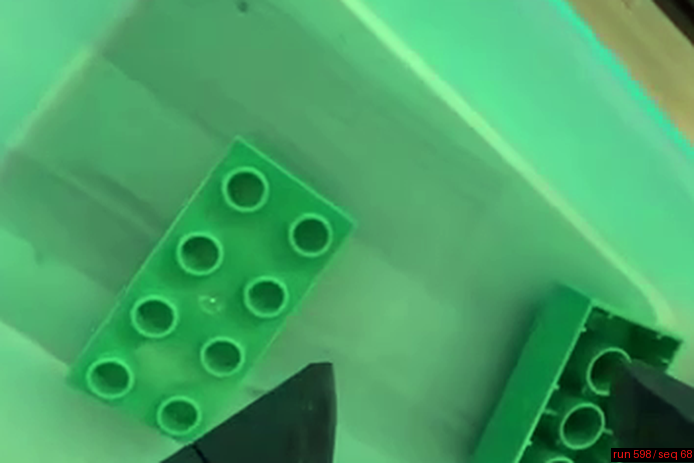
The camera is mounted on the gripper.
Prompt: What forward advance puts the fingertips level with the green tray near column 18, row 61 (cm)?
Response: About 4.8 cm

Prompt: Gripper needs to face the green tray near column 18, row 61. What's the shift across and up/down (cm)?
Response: Left 9.7 cm and up 5.2 cm

